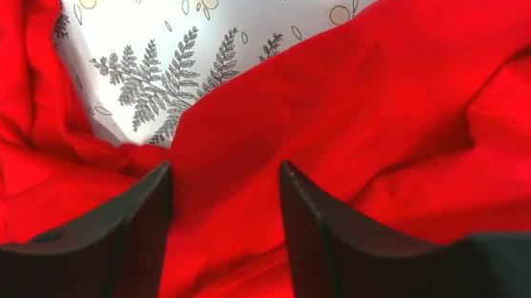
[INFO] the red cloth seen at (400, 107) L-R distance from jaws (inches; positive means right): 3
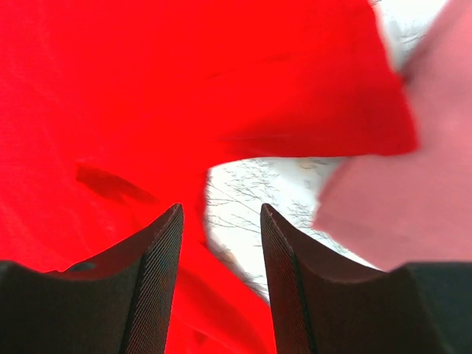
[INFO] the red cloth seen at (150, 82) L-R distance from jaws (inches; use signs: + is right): -2
